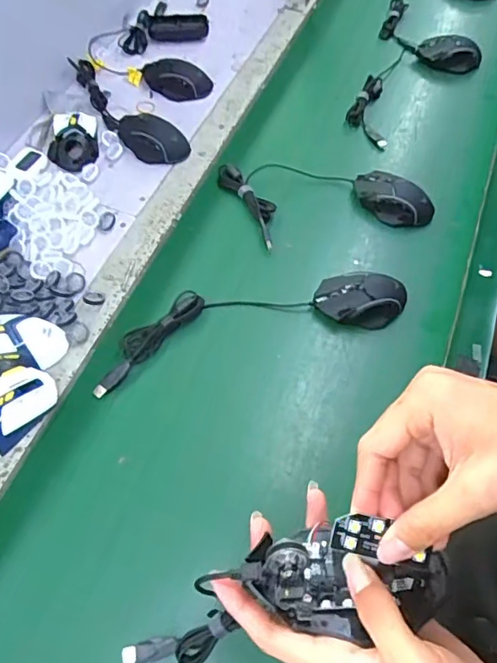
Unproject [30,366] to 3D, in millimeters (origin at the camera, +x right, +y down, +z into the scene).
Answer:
(-247, 40, 600)

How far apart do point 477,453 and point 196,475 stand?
0.378m

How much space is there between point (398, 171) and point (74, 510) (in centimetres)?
62.3

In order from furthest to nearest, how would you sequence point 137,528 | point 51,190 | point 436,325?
point 51,190
point 436,325
point 137,528

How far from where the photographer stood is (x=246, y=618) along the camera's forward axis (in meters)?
0.289

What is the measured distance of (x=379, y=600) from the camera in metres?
0.271

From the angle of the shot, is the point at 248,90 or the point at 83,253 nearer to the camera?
the point at 83,253

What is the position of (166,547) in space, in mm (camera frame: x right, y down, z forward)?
(-84, 223, 541)

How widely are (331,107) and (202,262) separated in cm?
36.0

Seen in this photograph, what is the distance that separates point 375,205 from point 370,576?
56.8cm

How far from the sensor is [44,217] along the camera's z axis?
0.711m

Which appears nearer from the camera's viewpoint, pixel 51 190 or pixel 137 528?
pixel 137 528

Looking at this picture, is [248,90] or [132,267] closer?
[132,267]

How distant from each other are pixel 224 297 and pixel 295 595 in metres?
0.438

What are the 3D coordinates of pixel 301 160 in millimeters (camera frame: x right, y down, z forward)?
(79, -252, 783)

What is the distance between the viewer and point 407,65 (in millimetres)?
936

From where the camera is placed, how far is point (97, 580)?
0.511 metres

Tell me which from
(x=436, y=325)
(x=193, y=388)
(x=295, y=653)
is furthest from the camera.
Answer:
(x=436, y=325)

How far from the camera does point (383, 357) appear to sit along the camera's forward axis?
63.5cm

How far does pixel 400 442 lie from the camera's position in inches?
10.70

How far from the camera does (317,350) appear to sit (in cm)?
64.2

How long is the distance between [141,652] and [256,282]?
1.401ft

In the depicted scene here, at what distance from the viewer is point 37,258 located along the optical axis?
0.682 m
